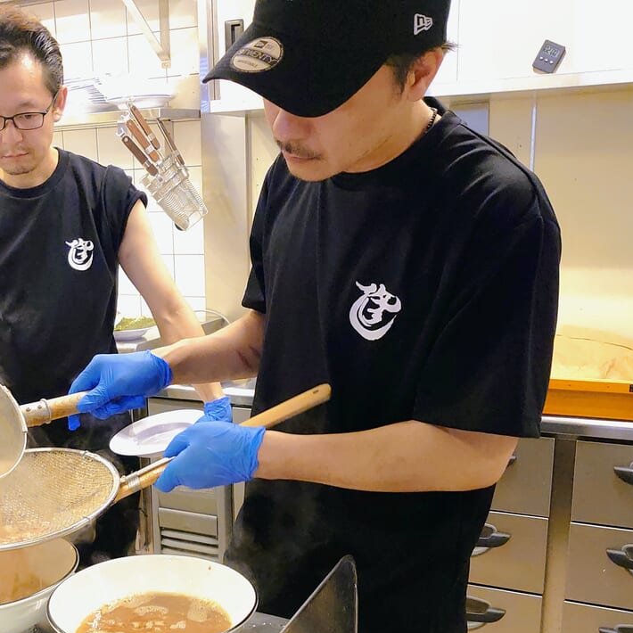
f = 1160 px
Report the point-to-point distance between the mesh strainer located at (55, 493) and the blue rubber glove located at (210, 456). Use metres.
0.18

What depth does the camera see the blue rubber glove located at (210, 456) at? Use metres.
1.23

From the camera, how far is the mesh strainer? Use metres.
1.27

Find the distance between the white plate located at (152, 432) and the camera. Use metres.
1.40

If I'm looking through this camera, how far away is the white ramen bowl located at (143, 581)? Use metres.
1.19

